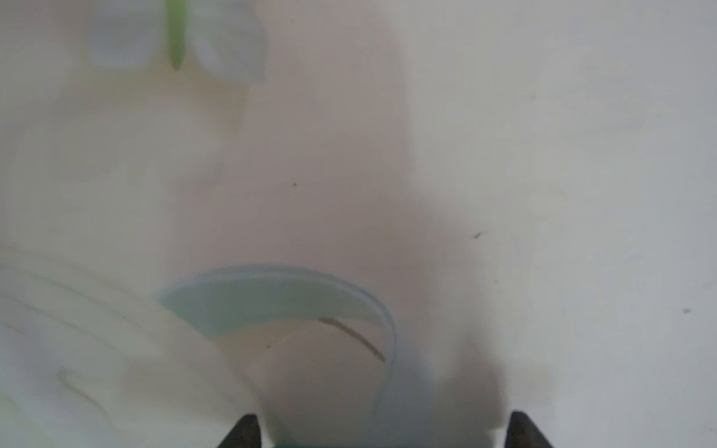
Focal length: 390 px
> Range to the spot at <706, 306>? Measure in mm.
90 millimetres
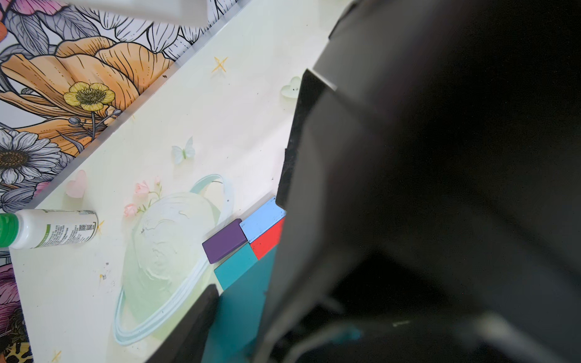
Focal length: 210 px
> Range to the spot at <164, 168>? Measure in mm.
342 millimetres
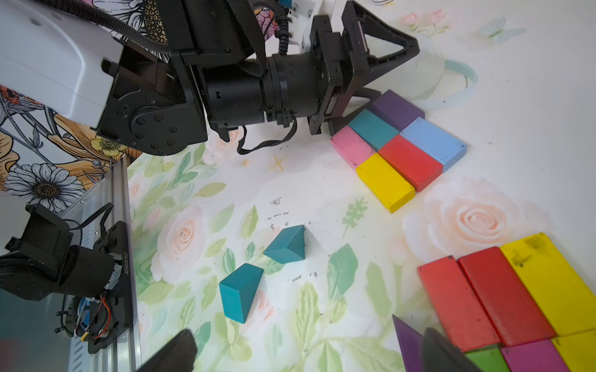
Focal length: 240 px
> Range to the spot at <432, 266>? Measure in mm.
185 millimetres
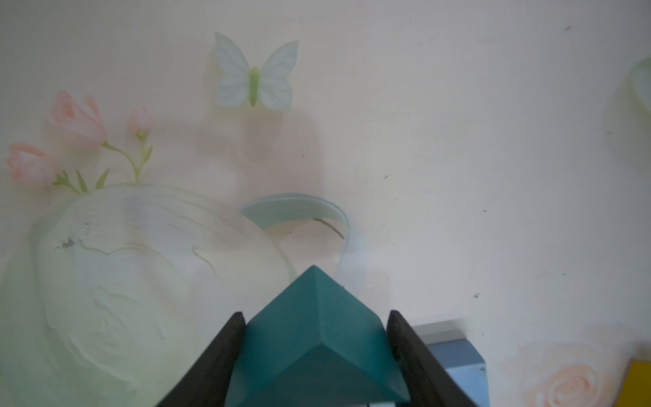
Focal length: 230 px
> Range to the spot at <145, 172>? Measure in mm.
123 millimetres
